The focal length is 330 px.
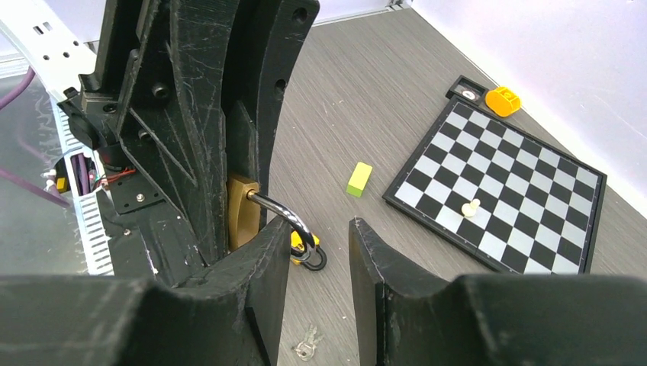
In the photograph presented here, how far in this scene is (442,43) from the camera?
2.652ft

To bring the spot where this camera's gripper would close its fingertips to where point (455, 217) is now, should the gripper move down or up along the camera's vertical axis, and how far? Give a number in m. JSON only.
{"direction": "down", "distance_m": 0.035}

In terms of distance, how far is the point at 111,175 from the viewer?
1.569 feet

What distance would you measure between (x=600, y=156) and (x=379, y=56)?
490mm

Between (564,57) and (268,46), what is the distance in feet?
2.37

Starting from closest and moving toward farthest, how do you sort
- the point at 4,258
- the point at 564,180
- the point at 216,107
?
1. the point at 216,107
2. the point at 4,258
3. the point at 564,180

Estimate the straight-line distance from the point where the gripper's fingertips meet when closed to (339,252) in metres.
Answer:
0.34

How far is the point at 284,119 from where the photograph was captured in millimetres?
601

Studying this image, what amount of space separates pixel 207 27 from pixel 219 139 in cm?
4.3

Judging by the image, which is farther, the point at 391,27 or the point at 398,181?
the point at 391,27

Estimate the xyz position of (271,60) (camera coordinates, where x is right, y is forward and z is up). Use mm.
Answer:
(-23, 142, 54)

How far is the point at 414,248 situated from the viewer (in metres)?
0.49

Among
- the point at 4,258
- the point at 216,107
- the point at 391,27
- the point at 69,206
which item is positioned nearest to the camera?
the point at 216,107

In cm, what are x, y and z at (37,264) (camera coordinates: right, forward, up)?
(-36.0, 40.7, -10.0)

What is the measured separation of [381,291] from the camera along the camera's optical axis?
0.07 meters

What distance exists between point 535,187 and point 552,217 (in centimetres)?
5.8

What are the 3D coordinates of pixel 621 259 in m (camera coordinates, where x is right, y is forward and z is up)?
(0.484, 0.533, -0.123)

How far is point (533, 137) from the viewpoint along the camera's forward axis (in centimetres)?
63.9

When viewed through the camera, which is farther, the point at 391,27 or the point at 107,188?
the point at 391,27

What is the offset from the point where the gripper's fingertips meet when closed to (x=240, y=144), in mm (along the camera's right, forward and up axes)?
(-37, 6, 36)

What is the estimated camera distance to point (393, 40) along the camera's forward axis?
0.79 meters

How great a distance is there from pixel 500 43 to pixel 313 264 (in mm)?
652

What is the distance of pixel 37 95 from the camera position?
0.55 metres

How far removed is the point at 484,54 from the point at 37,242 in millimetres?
910

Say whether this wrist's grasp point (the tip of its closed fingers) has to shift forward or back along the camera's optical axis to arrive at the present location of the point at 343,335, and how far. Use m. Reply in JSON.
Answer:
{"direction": "forward", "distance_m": 0.265}

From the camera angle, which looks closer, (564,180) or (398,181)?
(398,181)

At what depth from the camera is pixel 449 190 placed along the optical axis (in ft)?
1.76
